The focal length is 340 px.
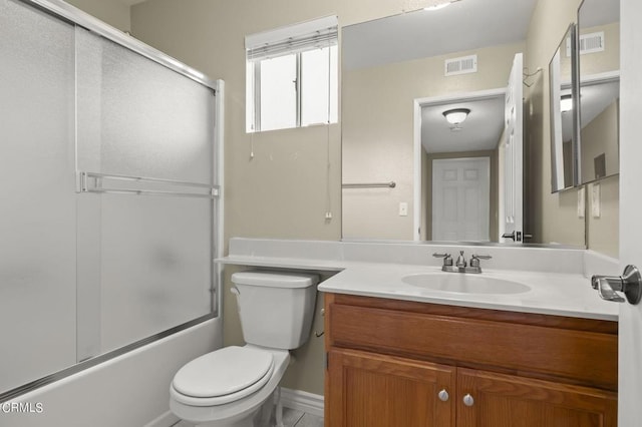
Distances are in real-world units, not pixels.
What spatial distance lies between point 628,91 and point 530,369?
78 cm

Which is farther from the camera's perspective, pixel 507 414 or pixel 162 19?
pixel 162 19

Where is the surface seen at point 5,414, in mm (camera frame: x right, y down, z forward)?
(-1058, 675, 1138)

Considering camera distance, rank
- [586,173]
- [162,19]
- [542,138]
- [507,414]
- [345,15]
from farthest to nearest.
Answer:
[162,19]
[345,15]
[542,138]
[586,173]
[507,414]

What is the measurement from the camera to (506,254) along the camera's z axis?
1.53 m

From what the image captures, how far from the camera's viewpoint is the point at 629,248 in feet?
2.00

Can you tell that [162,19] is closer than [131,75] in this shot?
No

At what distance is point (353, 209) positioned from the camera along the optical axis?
181 centimetres

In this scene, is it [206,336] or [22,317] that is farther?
[206,336]

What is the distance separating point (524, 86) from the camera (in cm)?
149

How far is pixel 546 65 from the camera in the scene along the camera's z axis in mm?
1452

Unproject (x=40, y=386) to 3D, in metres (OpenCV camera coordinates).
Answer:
(-1.02, 0.63, 1.24)

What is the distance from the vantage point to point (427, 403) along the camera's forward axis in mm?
1104

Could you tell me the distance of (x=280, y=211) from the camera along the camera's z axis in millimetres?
1973

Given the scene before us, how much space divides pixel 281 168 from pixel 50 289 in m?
1.18

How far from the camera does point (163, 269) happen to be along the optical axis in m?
1.77

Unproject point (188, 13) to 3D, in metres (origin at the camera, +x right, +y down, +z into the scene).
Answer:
(-0.87, -1.31, 2.21)

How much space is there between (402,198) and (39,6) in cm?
167

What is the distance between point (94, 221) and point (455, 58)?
1775 mm

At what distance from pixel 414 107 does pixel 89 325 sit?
1.76 metres

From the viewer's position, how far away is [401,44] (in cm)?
171

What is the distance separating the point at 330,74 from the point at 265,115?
0.46 metres

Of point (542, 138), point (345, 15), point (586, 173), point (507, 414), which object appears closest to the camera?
point (507, 414)
